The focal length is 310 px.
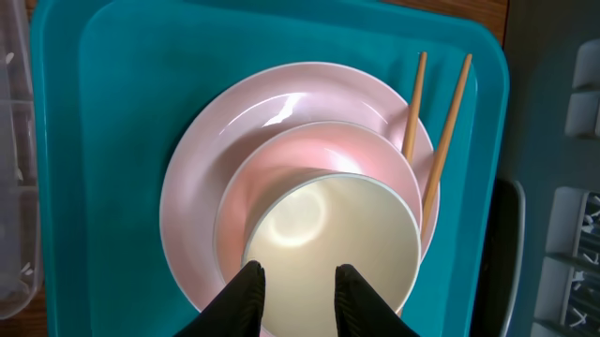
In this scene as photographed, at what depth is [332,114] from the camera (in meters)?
0.201

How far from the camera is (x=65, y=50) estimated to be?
156 mm

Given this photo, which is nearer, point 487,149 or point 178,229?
point 178,229

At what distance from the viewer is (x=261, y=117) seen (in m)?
0.187

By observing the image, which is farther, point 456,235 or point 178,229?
point 456,235

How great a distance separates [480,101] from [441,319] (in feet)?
0.625

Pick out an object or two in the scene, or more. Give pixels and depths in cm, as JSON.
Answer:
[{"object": "pink bowl", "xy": [258, 178], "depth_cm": 15.7}, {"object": "round pale pink plate", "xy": [192, 202], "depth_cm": 18.0}, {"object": "small white cup", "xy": [327, 229], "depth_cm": 20.4}]

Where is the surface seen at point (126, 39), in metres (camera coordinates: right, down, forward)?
(-0.097, -0.072, 0.168)

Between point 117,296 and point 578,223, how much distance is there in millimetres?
309

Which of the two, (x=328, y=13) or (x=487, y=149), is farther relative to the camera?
(x=487, y=149)

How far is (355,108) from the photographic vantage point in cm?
20.0

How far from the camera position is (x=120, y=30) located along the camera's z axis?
0.167 m

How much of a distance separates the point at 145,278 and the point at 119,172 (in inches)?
2.73

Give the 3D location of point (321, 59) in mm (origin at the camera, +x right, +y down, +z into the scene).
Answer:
(13, -73, 201)

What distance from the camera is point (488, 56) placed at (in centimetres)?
22.4

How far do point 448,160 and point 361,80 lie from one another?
0.353ft

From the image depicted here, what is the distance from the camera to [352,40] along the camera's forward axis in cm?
20.4

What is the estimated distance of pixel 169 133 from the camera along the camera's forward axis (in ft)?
0.598
